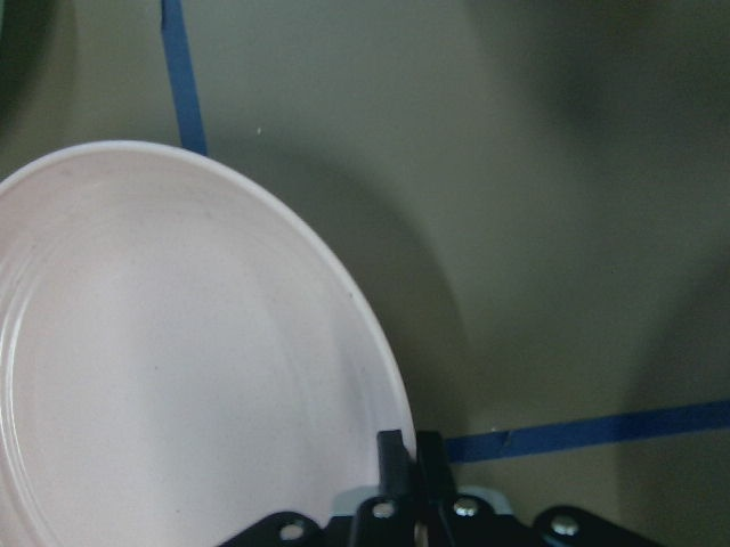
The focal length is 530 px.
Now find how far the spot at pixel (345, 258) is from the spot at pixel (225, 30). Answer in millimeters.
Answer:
104 mm.
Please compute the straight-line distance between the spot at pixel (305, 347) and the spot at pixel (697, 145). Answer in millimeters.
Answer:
158 mm.
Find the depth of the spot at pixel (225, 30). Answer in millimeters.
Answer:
213 mm.
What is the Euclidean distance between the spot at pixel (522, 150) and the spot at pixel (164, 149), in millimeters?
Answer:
126 mm.
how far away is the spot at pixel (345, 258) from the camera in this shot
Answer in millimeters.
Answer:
210 mm.
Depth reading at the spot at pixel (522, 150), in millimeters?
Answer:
198 mm.
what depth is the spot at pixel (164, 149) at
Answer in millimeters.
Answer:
161 mm.
